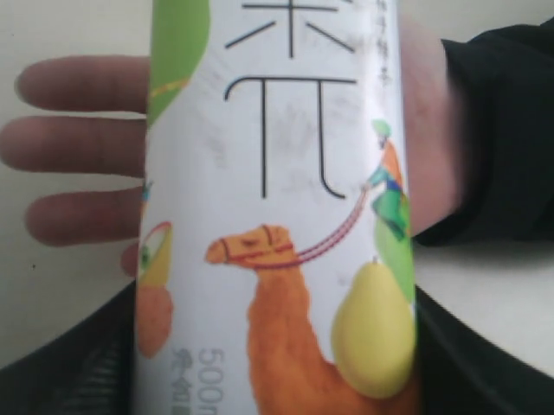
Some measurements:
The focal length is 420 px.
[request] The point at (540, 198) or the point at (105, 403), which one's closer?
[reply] The point at (105, 403)
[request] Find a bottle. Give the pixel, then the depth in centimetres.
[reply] (277, 216), 7.9 centimetres
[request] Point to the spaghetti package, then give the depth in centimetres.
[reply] I can't tell, because I don't see any spaghetti package.
